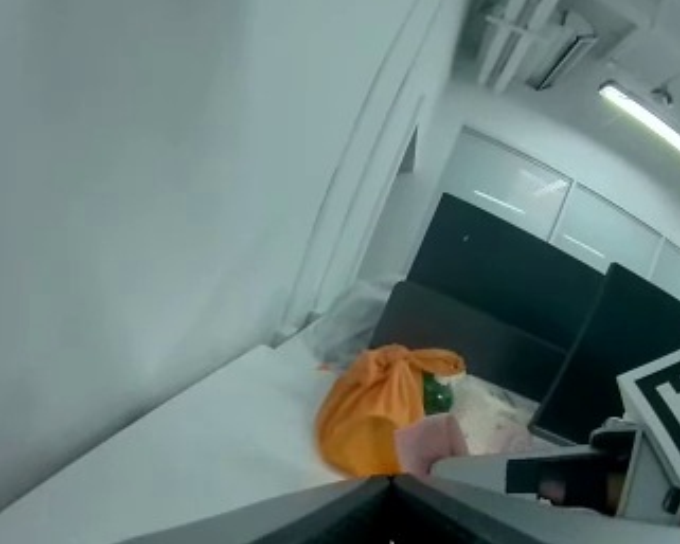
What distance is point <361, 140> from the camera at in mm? 947
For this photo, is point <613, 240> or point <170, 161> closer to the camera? point <170, 161>
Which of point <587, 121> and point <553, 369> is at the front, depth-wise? point <553, 369>
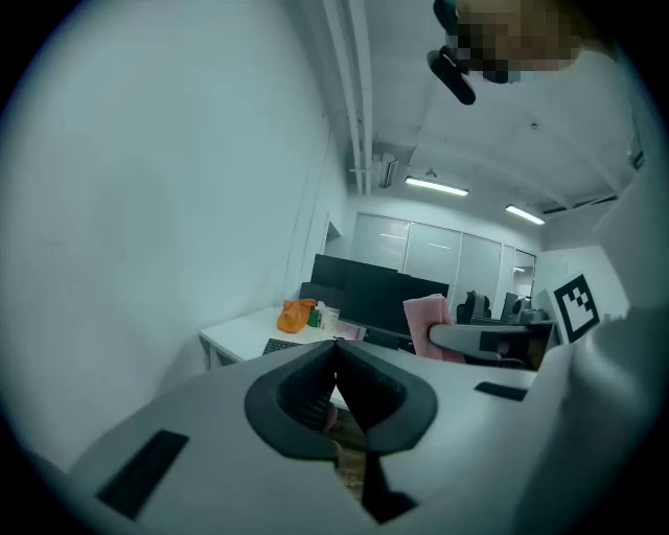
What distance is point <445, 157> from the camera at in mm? 2286
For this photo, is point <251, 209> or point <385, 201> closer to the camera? point <251, 209>
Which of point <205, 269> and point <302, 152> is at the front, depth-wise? point <205, 269>
